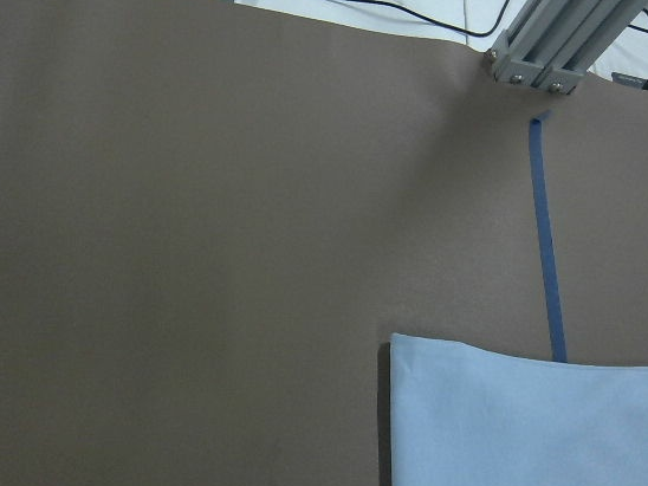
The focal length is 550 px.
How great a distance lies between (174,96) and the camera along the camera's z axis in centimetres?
36.8

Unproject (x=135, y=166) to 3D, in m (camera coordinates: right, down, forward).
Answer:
(-0.117, -0.048, 0.340)

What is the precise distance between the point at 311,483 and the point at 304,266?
0.123 m

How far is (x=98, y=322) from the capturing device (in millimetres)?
295

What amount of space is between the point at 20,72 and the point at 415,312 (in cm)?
29.5

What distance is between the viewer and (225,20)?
40.6 centimetres

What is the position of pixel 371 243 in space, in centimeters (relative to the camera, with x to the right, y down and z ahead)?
(3.1, 0.0, 35.3)

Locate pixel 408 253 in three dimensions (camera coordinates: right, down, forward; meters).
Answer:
(0.054, 0.007, 0.356)

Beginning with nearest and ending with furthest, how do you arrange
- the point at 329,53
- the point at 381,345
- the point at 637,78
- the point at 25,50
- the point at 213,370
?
1. the point at 213,370
2. the point at 381,345
3. the point at 25,50
4. the point at 329,53
5. the point at 637,78

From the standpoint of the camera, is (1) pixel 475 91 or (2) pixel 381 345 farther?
(1) pixel 475 91

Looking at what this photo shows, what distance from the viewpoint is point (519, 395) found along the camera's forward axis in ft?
1.080

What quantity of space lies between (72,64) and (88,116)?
4.3 centimetres

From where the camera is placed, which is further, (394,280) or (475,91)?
(475,91)

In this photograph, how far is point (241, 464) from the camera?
280 millimetres

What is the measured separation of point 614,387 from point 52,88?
40.3cm

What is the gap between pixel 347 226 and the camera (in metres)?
0.354

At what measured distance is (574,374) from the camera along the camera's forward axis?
13.57 inches

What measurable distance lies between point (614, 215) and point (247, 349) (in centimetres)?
28.4

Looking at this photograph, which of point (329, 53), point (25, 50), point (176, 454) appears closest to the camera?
point (176, 454)

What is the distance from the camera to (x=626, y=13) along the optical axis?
377 mm

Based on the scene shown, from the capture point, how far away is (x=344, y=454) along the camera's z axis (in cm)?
29.4

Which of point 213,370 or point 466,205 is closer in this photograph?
point 213,370

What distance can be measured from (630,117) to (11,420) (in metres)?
0.483
